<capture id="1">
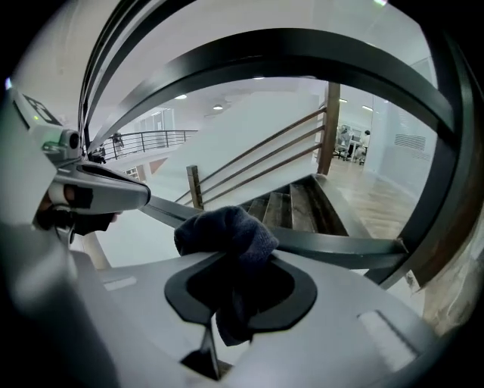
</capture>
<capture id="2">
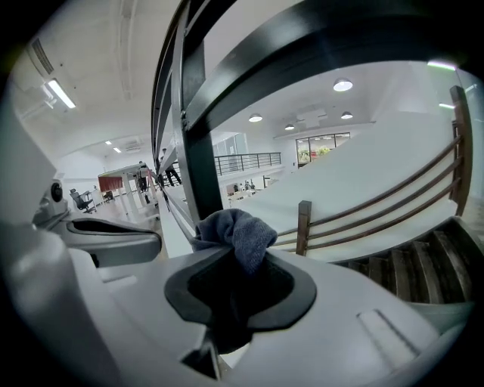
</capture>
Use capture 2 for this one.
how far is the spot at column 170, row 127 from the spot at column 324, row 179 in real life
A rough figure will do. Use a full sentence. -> Going straight from the spot at column 324, row 179 to the spot at column 170, row 127 covers 480 cm.
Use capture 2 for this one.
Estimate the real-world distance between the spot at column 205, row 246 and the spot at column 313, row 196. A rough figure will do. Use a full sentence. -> The Euclidean distance from the spot at column 205, row 246 to the spot at column 313, row 196 measures 160 cm.
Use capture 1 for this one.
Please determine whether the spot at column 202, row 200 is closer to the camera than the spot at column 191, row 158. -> no
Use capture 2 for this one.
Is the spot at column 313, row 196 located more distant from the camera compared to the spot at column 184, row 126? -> yes
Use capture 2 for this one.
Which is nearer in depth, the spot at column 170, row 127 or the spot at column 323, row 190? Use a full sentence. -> Out of the spot at column 170, row 127 and the spot at column 323, row 190, closest to the camera is the spot at column 323, row 190.
